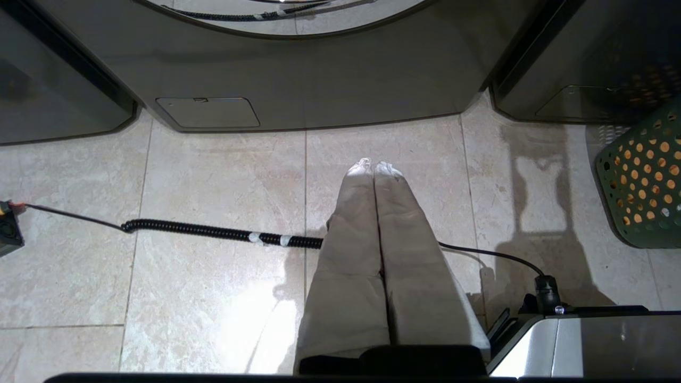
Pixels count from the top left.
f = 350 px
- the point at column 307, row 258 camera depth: 0.663 m.
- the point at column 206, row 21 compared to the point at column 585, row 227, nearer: The point at column 206, row 21.
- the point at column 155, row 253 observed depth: 0.665 m.
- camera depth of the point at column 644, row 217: 0.590 m.
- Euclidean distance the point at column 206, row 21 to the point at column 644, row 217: 0.745 m.
